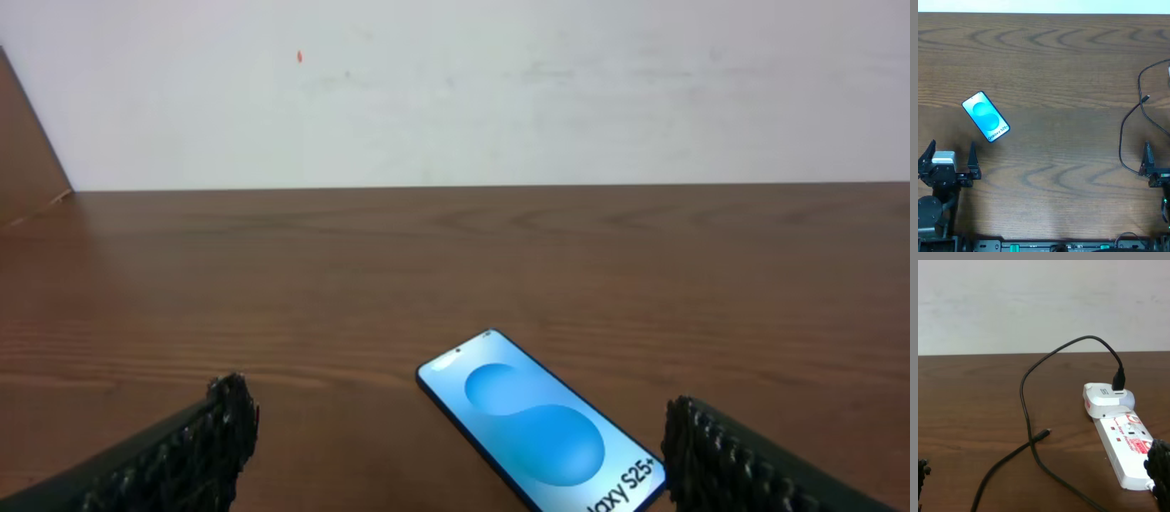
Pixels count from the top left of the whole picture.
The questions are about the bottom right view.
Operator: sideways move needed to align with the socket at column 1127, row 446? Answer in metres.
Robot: Best guess: 0.129 m right.
